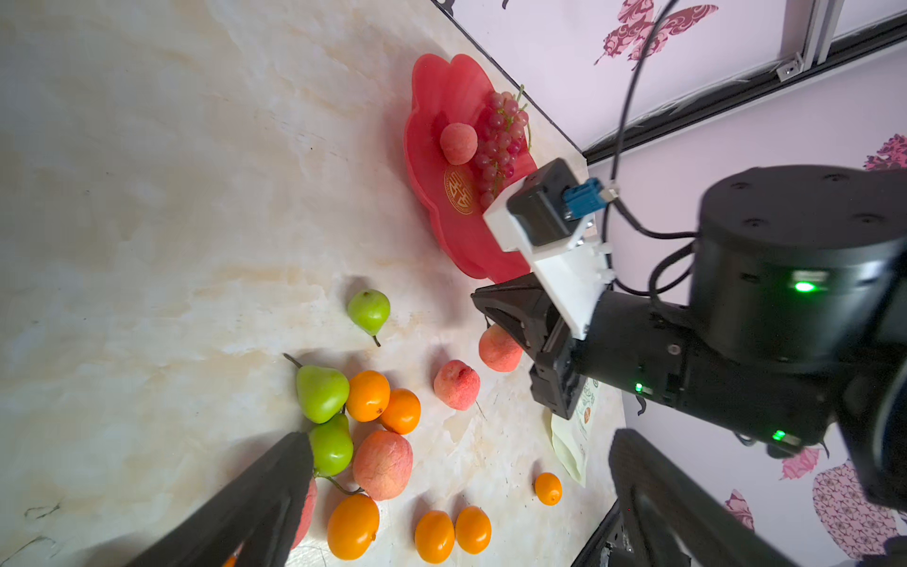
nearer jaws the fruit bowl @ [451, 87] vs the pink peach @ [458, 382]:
the pink peach
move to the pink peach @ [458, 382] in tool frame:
3 mm right, 124 mm down, 150 mm forward
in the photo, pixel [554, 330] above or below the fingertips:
above
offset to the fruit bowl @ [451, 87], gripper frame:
2 mm left, 99 mm up, 342 mm forward
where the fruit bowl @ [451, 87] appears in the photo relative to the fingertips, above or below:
above
